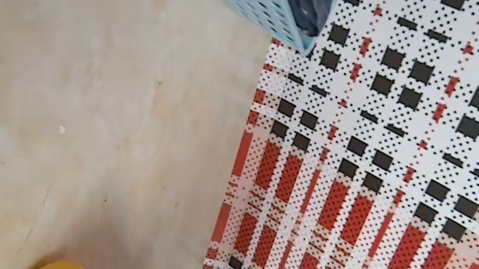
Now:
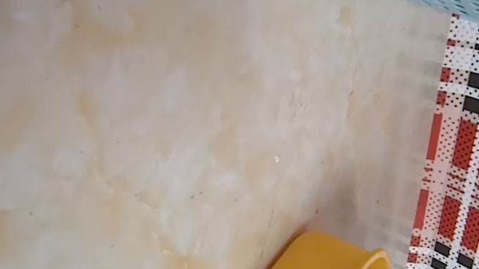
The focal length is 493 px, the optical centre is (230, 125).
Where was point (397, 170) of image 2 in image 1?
[200, 178]
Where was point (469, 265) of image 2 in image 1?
out of view
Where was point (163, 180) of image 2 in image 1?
out of view
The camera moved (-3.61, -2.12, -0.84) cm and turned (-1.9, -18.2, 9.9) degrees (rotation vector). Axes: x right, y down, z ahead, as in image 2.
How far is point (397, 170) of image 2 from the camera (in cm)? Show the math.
In image 1: (200, 178)
Lens distortion: small
Corrected for the turn = (200, 178) rotated by (1.9, 18.2, -9.9) degrees = (367, 154)
Shift in x = 367 - 397 = -30 px
Pixels from centre = 367 - 230 = 137 px
Depth = (focal length * move right - pixels from centre * move ahead) / shift = (493 * (-3.61) - 137 * (-0.84)) / (-30) = (-1779.73 - (-115.08)) / (-30) = -1664.65 / (-30) = 55.5 cm
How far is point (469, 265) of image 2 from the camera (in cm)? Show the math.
In image 1: out of view, so can't triangulate
Estimated depth ≈ 69.9 cm
